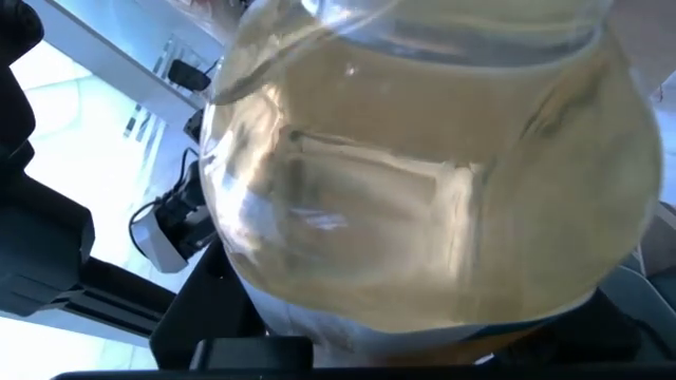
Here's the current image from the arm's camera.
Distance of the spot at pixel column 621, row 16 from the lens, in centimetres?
61.8 cm
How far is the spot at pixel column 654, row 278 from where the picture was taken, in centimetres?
89.5 cm
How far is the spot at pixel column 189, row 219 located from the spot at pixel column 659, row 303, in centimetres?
114.1 cm
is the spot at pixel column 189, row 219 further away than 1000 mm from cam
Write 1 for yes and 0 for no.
0
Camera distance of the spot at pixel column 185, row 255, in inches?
25.0 in
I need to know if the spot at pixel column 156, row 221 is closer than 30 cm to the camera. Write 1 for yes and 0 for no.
0
